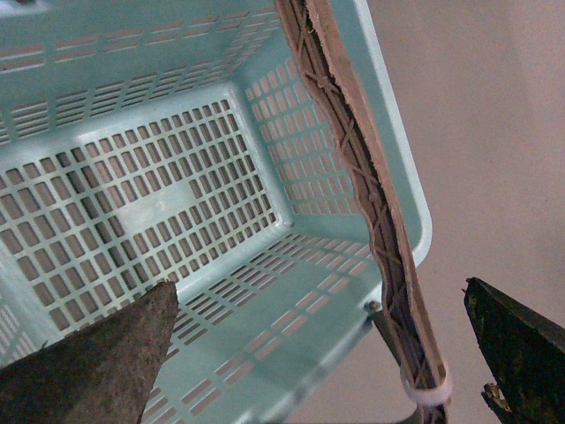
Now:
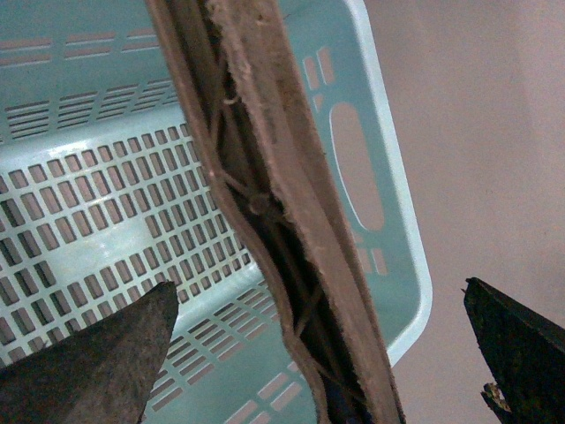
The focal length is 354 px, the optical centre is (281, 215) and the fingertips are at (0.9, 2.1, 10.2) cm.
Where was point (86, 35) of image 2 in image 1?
[163, 25]
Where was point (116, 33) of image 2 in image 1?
[183, 22]
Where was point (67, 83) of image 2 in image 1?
[142, 64]
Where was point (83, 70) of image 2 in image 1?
[154, 53]
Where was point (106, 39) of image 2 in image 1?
[175, 27]
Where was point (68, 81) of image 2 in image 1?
[142, 63]
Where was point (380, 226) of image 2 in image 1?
[390, 182]
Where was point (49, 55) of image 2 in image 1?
[137, 41]
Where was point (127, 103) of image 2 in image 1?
[174, 84]
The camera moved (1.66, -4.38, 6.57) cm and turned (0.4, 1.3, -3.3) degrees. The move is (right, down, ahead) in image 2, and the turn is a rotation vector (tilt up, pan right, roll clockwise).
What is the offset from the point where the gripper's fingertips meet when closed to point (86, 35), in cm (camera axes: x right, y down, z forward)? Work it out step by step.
Same point in image 1: (163, 25)
Lens distortion: small
Without the rotation = (163, 25) rotated by (-0.4, -1.3, 3.3) degrees = (166, 20)
Shift in x = 166 - 86 = 80 px
Pixels from centre = 166 - 281 = -115 px
Depth = (focal length * move right - pixels from centre * move ahead) / shift = (354 * 1.66 - (-115) * 6.57) / 80 = (587.64 - (-755.55)) / 80 = 1343.19 / 80 = 16.8 cm
Right of the camera ~ -9.4 cm
Down from the camera ~ -8.7 cm
Offset = (right, down, depth) - fingertips = (-9.4, -8.7, 16.8) - (0.9, 2.1, 10.2) = (-10.3, -10.8, 6.6) cm
Between the fingers? no
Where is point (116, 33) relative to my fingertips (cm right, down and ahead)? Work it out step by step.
Same point in image 1: (183, 22)
Lens distortion: small
Without the rotation = (183, 22) rotated by (-0.4, -1.3, 3.3) degrees = (186, 18)
Shift in x = 186 - 116 = 70 px
Pixels from centre = 186 - 281 = -95 px
Depth = (focal length * move right - pixels from centre * move ahead) / shift = (354 * 1.66 - (-95) * 6.57) / 70 = (587.64 - (-624.15)) / 70 = 1211.79 / 70 = 17.3 cm
Right of the camera ~ -8.2 cm
Down from the camera ~ -9.1 cm
Offset = (right, down, depth) - fingertips = (-8.2, -9.1, 17.3) - (0.9, 2.1, 10.2) = (-9.1, -11.2, 7.1) cm
Between the fingers? no
